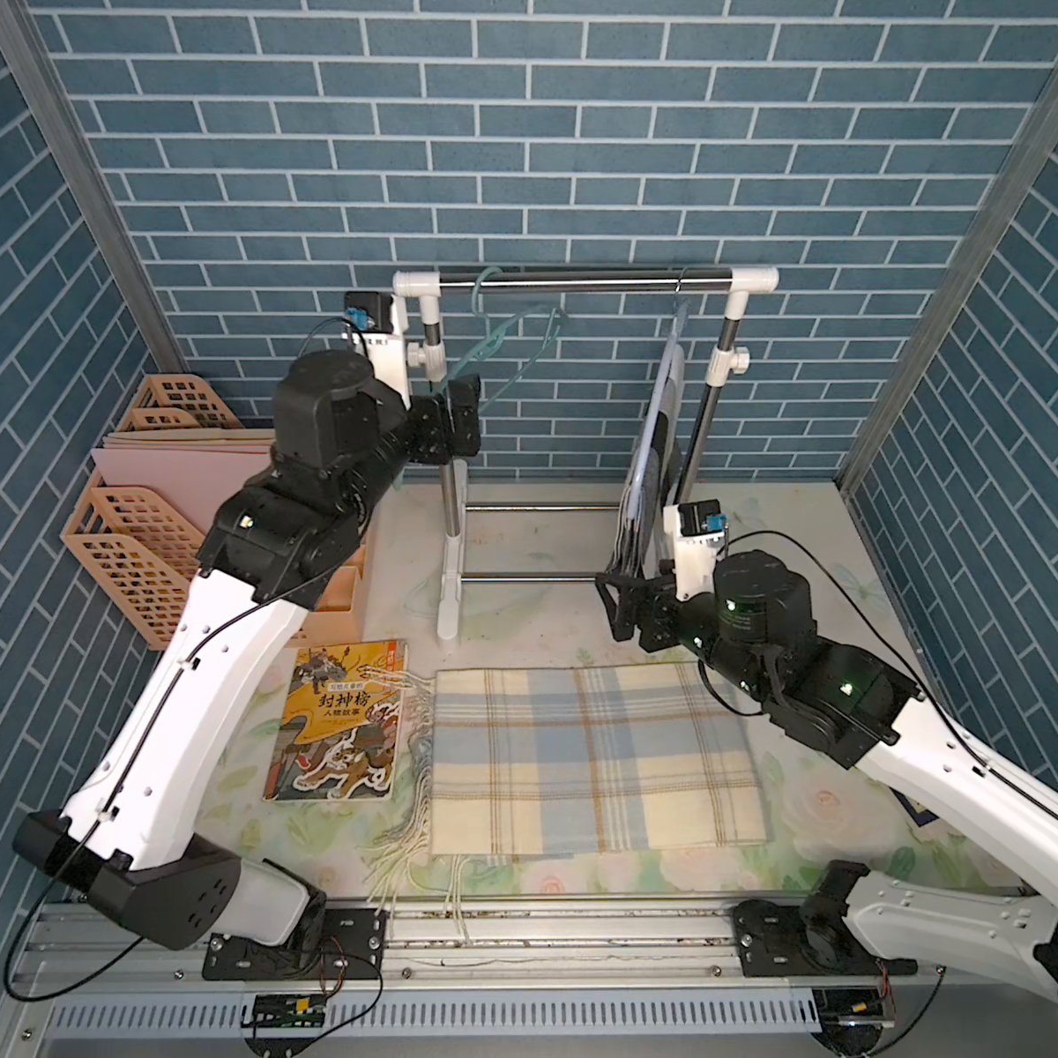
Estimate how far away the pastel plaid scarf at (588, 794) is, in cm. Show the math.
Edges: (414, 800), (762, 787)
True size: about 45.7 cm
Apparent size = sqrt((762 - 414)^2 + (800 - 787)^2) = 348 px
Focal length: about 650 px
Depth = focal length * true size / apparent size = 650 * 45.7 / 348 = 85.4 cm
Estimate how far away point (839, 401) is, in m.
1.138
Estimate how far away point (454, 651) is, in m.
1.006
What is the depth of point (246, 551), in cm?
42.5
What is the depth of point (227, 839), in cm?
83.6
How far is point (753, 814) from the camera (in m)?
0.844
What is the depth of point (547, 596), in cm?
107.3
